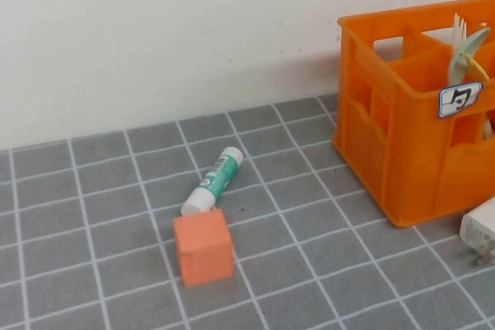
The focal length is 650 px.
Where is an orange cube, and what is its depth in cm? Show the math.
Location: (204, 239)
Edge pixels: (196, 214), (211, 280)
Size in the image = sqrt((211 - 196)^2 + (280 - 214)^2) = 68 px
Actual size: about 5.0 cm
Depth = focal length * actual size / size in the image = 650 * 5.0 / 68 = 47.8 cm
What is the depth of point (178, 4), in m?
0.60
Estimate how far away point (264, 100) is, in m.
0.69
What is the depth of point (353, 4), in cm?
66.6
